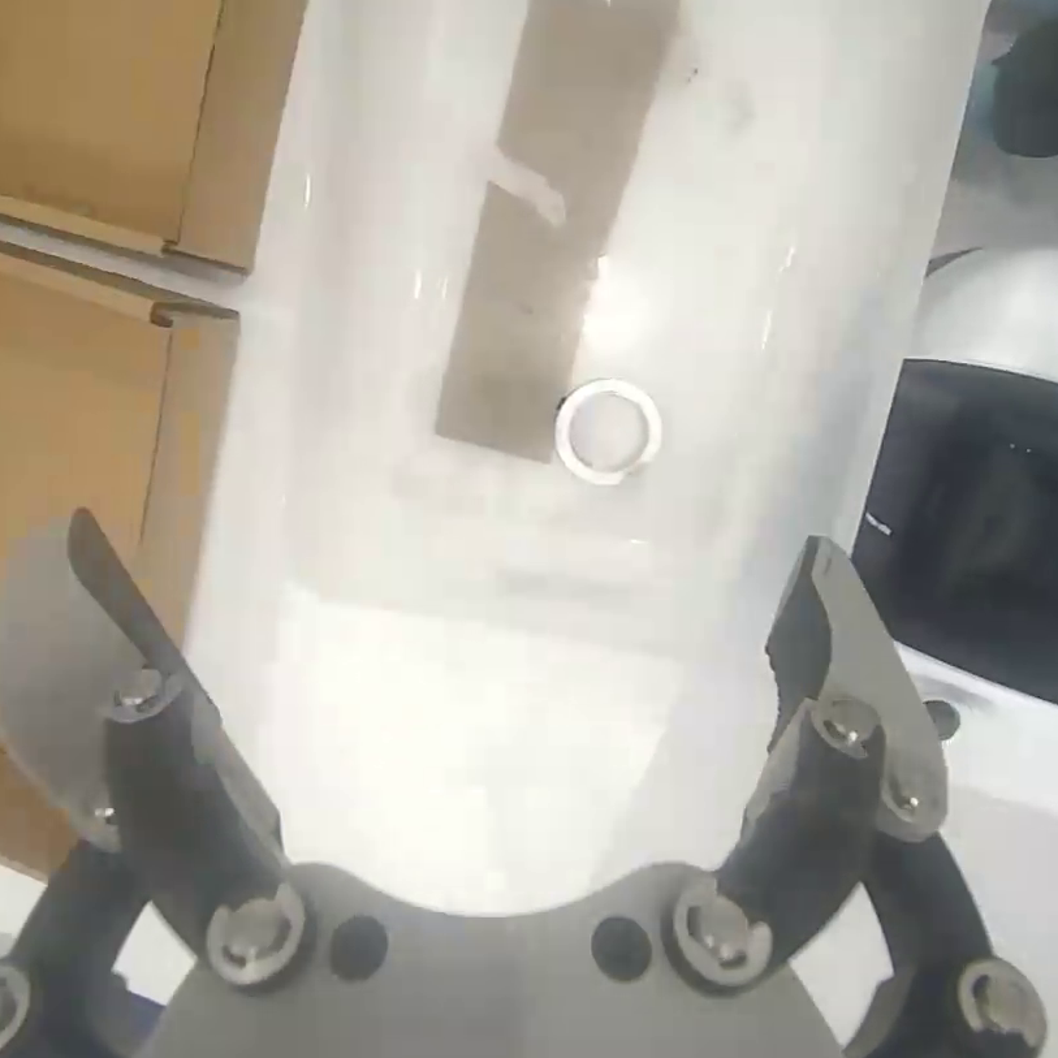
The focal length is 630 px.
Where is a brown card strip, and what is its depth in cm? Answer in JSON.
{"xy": [599, 27], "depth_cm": 25.9}
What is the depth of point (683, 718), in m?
0.327
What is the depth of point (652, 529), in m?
0.305
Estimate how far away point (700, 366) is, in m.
0.286
